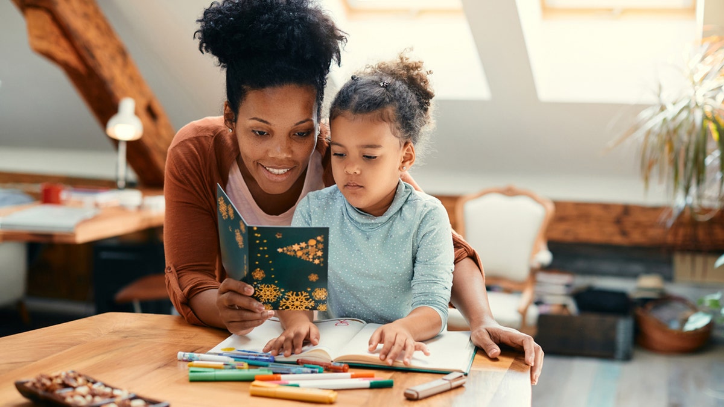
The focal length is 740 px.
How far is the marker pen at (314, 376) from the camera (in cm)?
105.1
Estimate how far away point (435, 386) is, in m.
1.029
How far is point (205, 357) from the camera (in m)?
1.144
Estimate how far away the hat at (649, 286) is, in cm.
411.7
